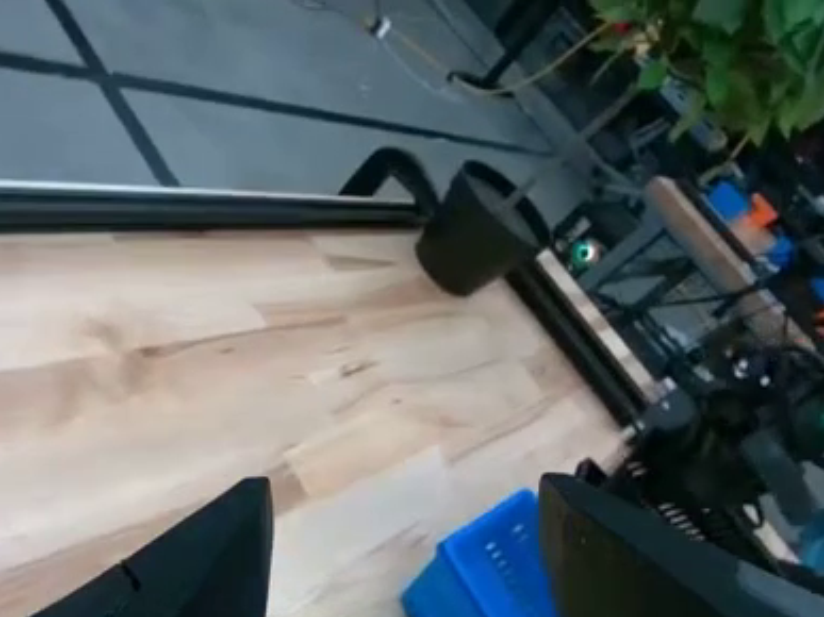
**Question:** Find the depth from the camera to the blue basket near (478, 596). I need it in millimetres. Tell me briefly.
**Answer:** Somewhere near 377 mm.

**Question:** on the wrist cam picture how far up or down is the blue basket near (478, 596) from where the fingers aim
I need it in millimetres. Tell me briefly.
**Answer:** 181 mm down in the wrist view.

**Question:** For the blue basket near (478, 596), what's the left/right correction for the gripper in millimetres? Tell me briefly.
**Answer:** Approximately 64 mm right.

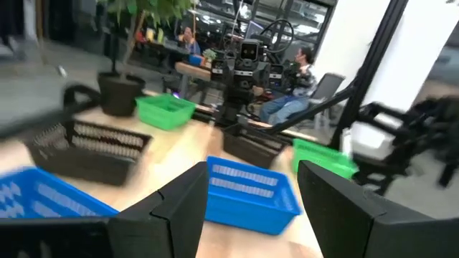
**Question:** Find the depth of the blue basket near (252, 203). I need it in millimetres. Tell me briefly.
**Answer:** Somewhere near 311 mm.

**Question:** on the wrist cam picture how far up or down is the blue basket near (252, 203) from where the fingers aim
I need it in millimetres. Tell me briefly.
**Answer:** 141 mm down in the wrist view.

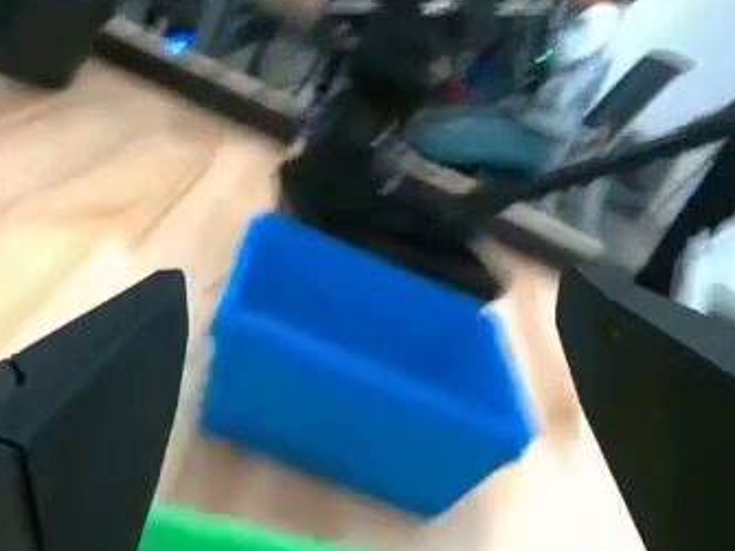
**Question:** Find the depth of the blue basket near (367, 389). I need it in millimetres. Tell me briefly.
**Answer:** Somewhere near 299 mm.

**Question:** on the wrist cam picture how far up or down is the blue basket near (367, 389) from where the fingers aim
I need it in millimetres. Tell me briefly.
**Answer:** 131 mm down in the wrist view.

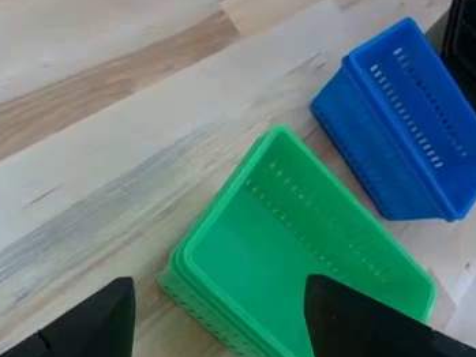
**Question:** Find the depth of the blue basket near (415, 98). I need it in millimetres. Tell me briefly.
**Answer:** Somewhere near 409 mm.

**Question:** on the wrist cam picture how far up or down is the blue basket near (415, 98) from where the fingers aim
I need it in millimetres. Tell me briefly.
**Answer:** 22 mm up in the wrist view.

